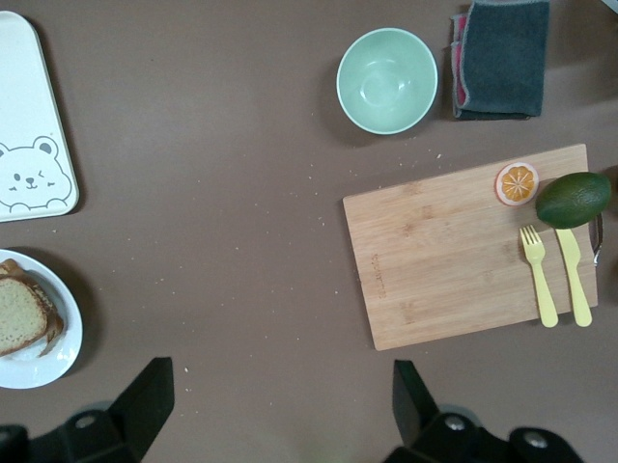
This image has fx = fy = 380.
The camera sees point column 70, row 109 at a depth of twenty inches.
Point column 504, row 27 lies at roughly eighteen inches from the camera.
Along the camera's viewing axis, point column 427, row 119 is twenty inches out.
By my estimate, point column 113, row 118 is twenty inches from the camera.
